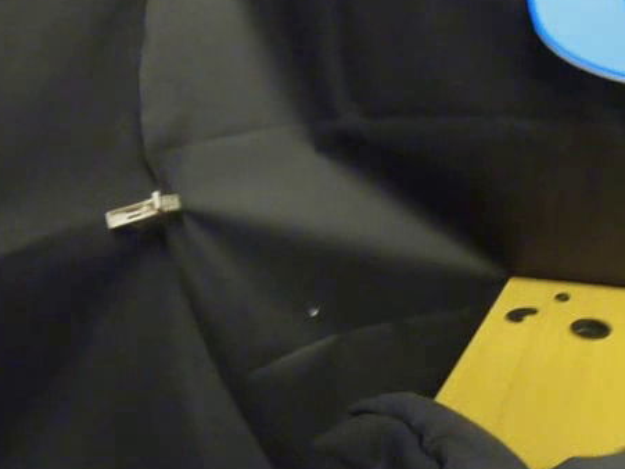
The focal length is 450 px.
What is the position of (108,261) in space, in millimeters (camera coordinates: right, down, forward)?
(-266, 25, 526)

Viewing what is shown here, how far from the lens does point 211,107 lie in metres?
0.587

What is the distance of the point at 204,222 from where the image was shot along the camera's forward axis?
1.980 ft

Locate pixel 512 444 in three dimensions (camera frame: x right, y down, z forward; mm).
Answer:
(170, 218, 331)

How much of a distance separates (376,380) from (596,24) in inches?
25.44

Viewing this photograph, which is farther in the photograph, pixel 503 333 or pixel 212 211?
pixel 212 211

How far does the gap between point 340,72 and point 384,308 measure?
1.285 feet

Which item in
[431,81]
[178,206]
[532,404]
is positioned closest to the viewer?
[532,404]

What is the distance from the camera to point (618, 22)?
345 millimetres

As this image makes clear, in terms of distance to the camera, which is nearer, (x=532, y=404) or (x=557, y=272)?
(x=532, y=404)

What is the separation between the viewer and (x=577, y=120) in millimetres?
428

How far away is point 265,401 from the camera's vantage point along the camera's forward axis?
2.072 feet

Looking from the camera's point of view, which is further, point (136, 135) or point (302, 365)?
point (302, 365)

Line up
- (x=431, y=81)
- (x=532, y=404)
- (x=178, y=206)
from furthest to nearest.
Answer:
(x=178, y=206) → (x=431, y=81) → (x=532, y=404)

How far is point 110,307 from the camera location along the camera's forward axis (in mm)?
522

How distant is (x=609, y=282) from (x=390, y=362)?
37.1cm

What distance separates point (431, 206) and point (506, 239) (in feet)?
0.393

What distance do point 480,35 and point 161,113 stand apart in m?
0.411

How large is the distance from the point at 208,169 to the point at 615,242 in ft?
1.840

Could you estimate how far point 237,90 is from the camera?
59.3 cm

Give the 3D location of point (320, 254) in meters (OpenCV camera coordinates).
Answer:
(0.012, 0.032, 0.639)

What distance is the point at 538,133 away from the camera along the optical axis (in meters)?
0.464

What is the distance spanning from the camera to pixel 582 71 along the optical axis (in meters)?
0.396
